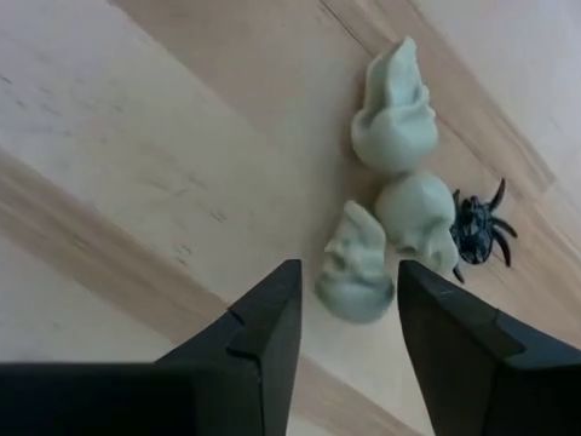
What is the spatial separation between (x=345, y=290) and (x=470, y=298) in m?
0.035

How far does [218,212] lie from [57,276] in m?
0.046

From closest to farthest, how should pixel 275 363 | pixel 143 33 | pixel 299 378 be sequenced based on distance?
pixel 275 363, pixel 143 33, pixel 299 378

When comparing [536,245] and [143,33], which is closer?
[143,33]

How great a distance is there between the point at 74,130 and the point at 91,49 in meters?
0.020

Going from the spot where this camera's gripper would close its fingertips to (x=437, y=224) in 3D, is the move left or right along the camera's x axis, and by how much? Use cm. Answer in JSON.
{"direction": "right", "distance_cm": 2.1}

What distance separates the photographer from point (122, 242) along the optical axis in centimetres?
11.1

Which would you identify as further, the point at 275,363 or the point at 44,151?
the point at 44,151

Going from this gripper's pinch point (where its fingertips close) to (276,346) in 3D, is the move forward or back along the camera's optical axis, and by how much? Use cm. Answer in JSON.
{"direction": "back", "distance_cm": 4.0}

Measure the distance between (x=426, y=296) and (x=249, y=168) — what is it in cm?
5.8

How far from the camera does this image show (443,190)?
0.345 feet

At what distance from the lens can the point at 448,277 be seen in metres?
0.126

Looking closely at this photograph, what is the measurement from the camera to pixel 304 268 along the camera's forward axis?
120mm

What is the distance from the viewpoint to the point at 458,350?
7.0 centimetres

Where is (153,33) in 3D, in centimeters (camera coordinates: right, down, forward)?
(-3.4, -4.6, 10.1)

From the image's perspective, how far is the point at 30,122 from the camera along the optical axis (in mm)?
102

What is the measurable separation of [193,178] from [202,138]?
0.037ft

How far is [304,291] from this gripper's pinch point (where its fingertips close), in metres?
0.021

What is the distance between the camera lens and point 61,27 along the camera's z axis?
9.8cm

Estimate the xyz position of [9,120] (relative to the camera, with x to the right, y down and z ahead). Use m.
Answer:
(-0.068, -0.024, 0.101)

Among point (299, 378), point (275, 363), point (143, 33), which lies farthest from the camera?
point (299, 378)

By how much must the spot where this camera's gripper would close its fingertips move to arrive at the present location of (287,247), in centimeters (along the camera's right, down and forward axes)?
(-2.0, -1.0, 1.0)

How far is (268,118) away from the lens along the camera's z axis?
11.0 centimetres

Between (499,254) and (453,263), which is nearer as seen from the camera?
(453,263)

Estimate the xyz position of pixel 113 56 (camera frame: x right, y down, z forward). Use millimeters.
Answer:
(-44, -40, 101)

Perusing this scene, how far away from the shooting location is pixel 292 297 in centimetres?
8.4
